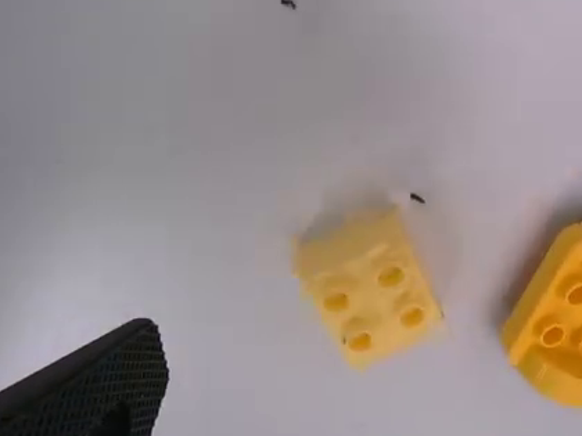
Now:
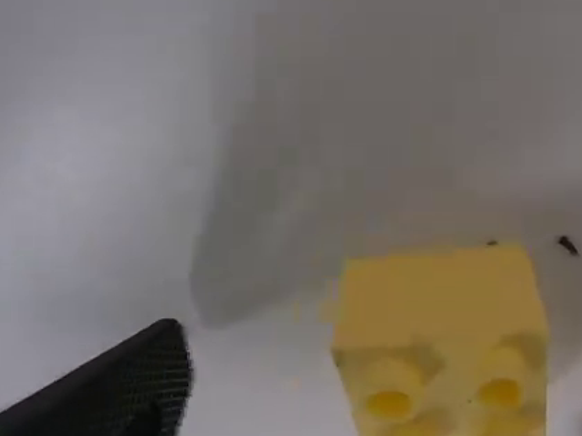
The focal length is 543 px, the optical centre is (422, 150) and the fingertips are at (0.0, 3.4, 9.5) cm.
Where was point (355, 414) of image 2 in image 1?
[322, 313]
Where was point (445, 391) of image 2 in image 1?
[366, 285]
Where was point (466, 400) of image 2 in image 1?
[378, 288]
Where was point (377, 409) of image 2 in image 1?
[332, 307]
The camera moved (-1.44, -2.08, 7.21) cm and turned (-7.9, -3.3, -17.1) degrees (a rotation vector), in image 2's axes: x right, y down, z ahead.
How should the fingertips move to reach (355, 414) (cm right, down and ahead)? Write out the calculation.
In image 1: (322, 313)
Lens distortion: small
With the camera's turn undone = (322, 313) rotated by (7.9, 3.3, 17.1) degrees = (325, 204)
Parallax in y = 204 − 414 = -210 px
Pixels from centre = 204 − 150 = 54 px
Depth = (focal length × move down − pixels from centre × move ahead) ÷ parallax = (543 × (-2.08) − 54 × 7.21) ÷ (-210) = (-1129.44 − 389.34) ÷ (-210) = -1518.78 ÷ (-210) = 7.2 cm
Right of the camera = (x − centre x) × depth ÷ focal length = (355 − 422) × 7.2 ÷ 543 = -0.9 cm
Down from the camera = (y − centre y) × depth ÷ focal length = (414 − 150) × 7.2 ÷ 543 = 3.5 cm
Offset = (right, down, depth) − fingertips = (-0.9, 3.5, 7.2) − (0.0, 3.4, 9.5) = (-0.9, 0.1, -2.3) cm
Between the fingers? yes
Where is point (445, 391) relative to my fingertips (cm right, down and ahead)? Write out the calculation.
In image 1: (366, 285)
Lens distortion: small
With the camera's turn undone = (366, 285) rotated by (7.9, 3.3, 17.1) degrees = (373, 191)
Parallax in y = 191 − 391 = -200 px
Pixels from centre = 191 − 150 = 41 px
Depth = (focal length × move down − pixels from centre × move ahead) ÷ parallax = (543 × (-2.08) − 41 × 7.21) ÷ (-200) = (-1129.44 − 295.61) ÷ (-200) = -1425.05 ÷ (-200) = 7.1 cm
Right of the camera = (x − centre x) × depth ÷ focal length = (445 − 422) × 7.1 ÷ 543 = 0.3 cm
Down from the camera = (y − centre y) × depth ÷ focal length = (391 − 150) × 7.1 ÷ 543 = 3.2 cm
Offset = (right, down, depth) − fingertips = (0.3, 3.2, 7.1) − (0.0, 3.4, 9.5) = (0.3, -0.2, -2.4) cm
Between the fingers? maybe
